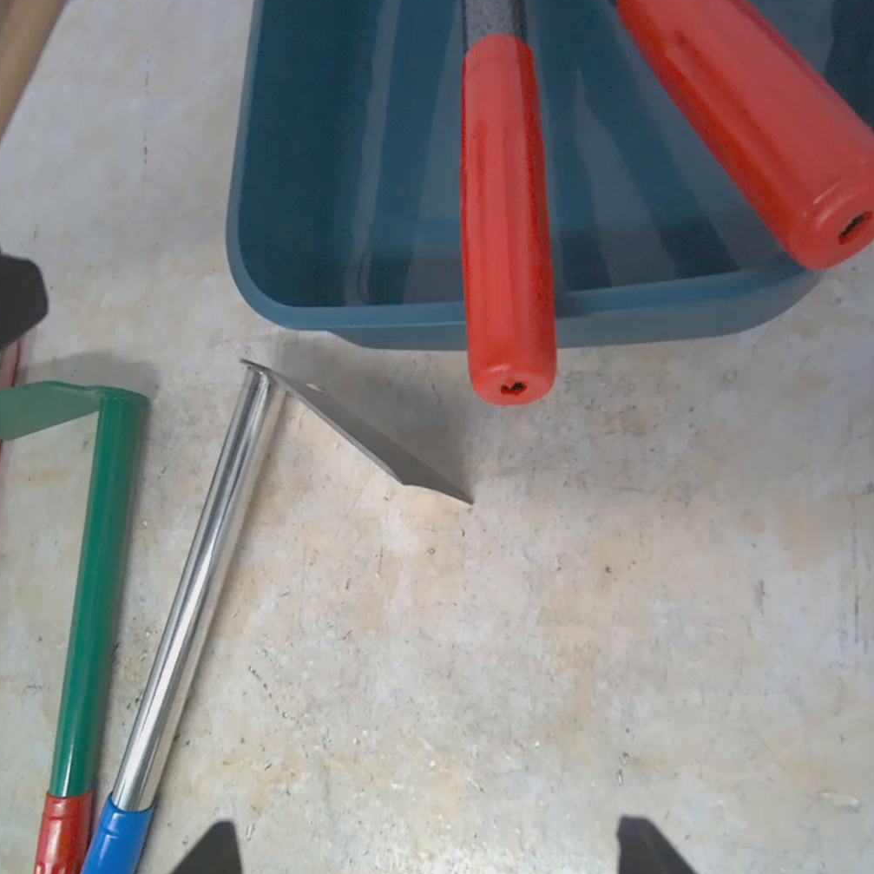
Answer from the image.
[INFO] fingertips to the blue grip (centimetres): 31.0
